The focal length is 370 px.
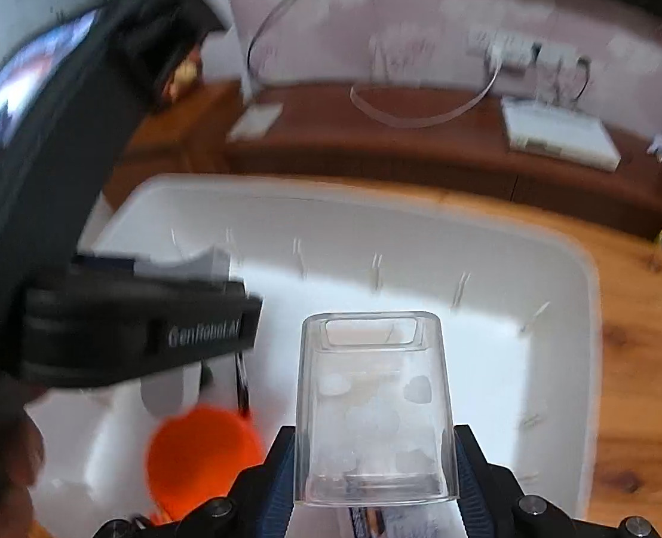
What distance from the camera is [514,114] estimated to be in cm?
86.7

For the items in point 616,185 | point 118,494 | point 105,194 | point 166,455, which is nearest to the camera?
point 166,455

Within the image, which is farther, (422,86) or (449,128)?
(422,86)

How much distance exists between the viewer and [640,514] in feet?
0.445

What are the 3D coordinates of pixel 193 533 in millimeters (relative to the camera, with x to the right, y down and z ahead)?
(-30, 51, 57)

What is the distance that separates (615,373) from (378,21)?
1141 millimetres

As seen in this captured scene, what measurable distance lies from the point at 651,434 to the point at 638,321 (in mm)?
96

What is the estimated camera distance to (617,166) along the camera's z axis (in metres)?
0.779

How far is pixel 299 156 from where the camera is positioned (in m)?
1.007

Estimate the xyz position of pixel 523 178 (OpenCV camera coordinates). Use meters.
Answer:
(0.476, -0.251, 0.837)

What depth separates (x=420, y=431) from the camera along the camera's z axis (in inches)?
4.10

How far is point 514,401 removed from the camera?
203 millimetres

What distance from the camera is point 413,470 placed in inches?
3.77

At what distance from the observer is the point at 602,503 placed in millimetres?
150

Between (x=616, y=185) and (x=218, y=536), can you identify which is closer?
(x=218, y=536)

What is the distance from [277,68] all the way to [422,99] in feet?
1.736

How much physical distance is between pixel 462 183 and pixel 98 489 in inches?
38.20

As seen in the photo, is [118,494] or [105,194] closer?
[118,494]

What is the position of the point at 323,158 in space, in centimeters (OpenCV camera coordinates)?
(-2.6, -30.7, 99.1)

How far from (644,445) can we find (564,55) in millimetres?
1138

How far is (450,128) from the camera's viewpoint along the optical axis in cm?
90.6

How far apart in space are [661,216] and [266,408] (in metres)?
1.096

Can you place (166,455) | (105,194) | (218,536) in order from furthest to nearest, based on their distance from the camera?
(105,194), (166,455), (218,536)
